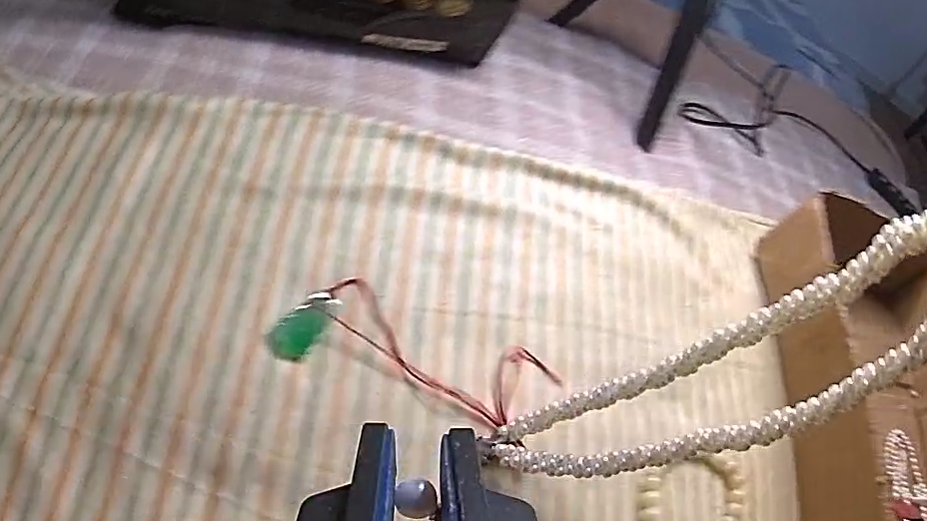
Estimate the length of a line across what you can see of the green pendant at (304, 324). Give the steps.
Actual size ≈ 3.3 cm
Edges: (274, 355), (331, 298)
Size in pixels = √((331 - 274)² + (355 - 298)²) = 81 px
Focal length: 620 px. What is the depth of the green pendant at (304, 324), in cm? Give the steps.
Depth = focal length · actual size / size in pixels = 620 · 3.3 / 81 = 25.3 cm
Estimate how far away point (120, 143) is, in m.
0.256
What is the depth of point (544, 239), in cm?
29.9
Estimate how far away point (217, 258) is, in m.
0.244
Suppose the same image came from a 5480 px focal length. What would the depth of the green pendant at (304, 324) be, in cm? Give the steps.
Depth = focal length · actual size / size in pixels = 5480 · 3.3 / 81 = 223.3 cm
